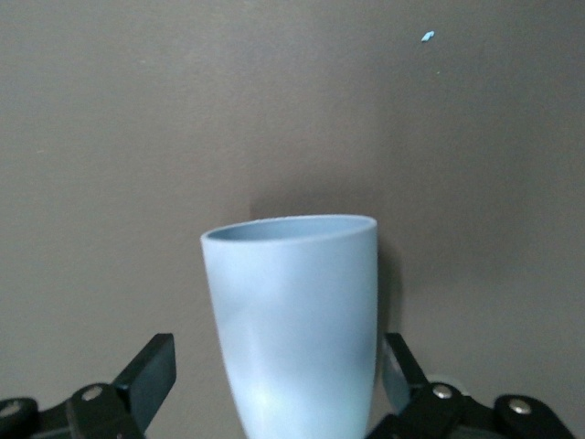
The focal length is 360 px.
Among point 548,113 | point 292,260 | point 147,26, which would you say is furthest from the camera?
point 147,26

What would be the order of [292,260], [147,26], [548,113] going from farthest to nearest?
[147,26]
[548,113]
[292,260]

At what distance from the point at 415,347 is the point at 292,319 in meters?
0.093

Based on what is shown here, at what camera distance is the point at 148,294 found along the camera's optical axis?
0.209 metres

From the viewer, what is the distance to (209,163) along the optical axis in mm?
205

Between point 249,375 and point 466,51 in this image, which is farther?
point 466,51

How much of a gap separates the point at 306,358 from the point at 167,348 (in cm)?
5.7

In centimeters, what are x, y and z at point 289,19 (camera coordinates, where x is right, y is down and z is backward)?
(-0.3, -11.5, -20.1)

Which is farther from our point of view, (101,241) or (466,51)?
(101,241)

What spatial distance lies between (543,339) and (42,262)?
0.292 m

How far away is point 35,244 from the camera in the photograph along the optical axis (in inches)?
8.51

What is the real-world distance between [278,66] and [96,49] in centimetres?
11.3

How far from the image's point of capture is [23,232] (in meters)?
0.217

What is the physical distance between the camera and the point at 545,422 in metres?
0.090

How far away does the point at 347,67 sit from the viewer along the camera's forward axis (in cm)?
19.8

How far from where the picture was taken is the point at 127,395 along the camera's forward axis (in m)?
0.113

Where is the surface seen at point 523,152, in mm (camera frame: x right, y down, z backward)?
(122, -37, -188)

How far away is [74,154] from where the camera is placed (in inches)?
8.41

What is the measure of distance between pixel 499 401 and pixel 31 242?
0.253 m

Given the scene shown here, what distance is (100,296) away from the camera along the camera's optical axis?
0.212 metres

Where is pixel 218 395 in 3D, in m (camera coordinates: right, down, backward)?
(-0.045, 0.102, -0.205)

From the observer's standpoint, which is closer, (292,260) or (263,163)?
(292,260)

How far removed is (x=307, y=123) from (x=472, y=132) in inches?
3.53
